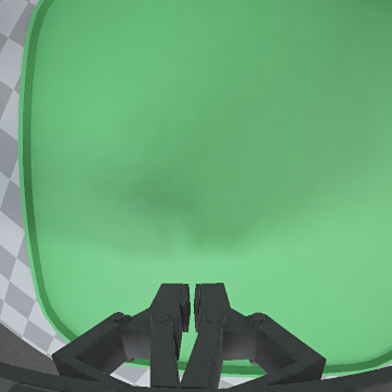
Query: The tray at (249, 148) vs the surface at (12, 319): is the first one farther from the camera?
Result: no
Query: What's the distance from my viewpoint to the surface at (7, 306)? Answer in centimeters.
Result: 18 cm
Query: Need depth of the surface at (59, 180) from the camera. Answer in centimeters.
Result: 14 cm
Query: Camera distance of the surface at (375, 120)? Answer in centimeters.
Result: 12 cm
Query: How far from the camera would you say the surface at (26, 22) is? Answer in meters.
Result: 0.13 m
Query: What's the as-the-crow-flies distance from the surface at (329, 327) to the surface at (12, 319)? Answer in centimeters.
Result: 22 cm
